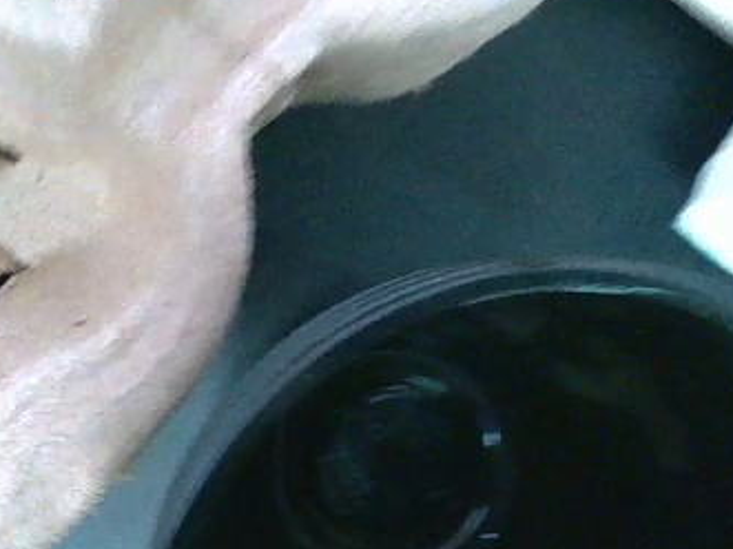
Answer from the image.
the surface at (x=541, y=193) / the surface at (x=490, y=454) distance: 2.6 in
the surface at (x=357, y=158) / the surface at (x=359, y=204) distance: 0.4 in
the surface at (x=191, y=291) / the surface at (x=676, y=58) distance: 5.8 in
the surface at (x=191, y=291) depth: 4.3 in
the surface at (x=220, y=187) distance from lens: 4.3 in
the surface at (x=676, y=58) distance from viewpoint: 8.3 in
